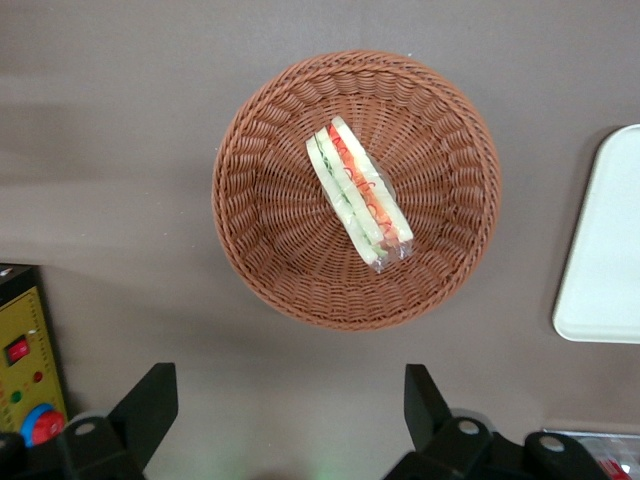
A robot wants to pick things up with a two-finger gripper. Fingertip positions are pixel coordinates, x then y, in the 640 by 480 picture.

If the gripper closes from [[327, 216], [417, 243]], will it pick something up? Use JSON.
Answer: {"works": true}

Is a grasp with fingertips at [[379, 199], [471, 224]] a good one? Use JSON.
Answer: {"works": false, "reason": "slips"}

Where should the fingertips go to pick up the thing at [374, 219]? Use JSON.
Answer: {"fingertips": [[336, 229], [395, 182]]}

